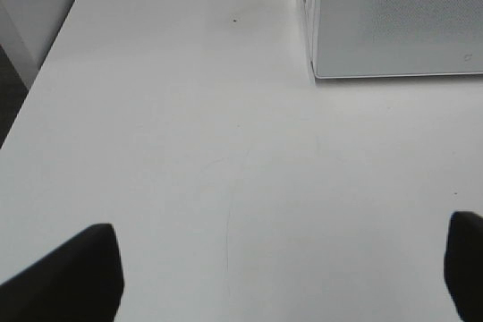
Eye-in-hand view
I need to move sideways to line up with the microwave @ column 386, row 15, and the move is 0.114 meters to the right.
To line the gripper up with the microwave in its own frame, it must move 0.041 meters up.
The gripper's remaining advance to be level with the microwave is 0.388 meters.
